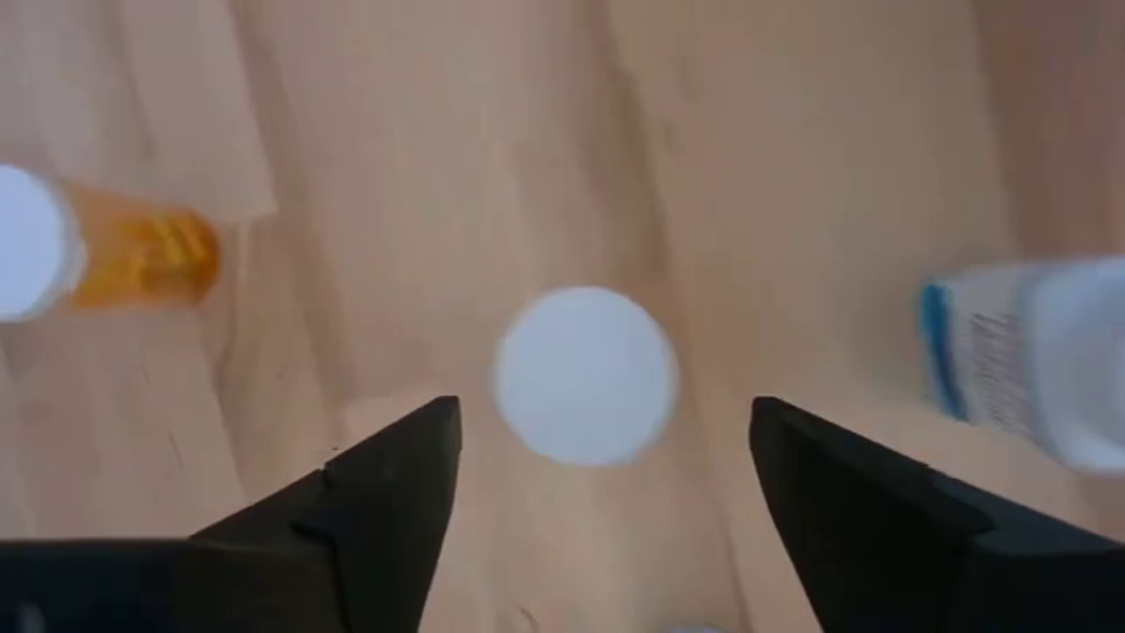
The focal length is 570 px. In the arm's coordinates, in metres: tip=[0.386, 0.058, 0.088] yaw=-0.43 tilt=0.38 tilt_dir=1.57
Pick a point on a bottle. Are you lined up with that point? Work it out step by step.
Bottle: at (584, 377)
Spot straight below the gripper: (621, 394)
Gap right in the picture ≈ -0.009 m
Gap up in the picture ≈ 0.005 m
Picture right, in the arm's axes = (cos(yaw), sin(yaw)) = (cos(-0.43), sin(-0.43)) = (0.909, -0.417)
Picture up, in the arm's axes = (-sin(yaw), cos(yaw)) = (0.417, 0.909)
Move = gap right × picture right + gap up × picture up = -0.009 × (0.909, -0.417) + 0.005 × (0.417, 0.909) = (-0.006, 0.008) m
Target = tip + move = (0.386, 0.058) + (-0.006, 0.008) = (0.380, 0.066) m
Length of the move = √((-0.006)² + 0.008²) = 0.010 m
Lined up (within 0.02 m)? 0.010 < 0.02, so yes
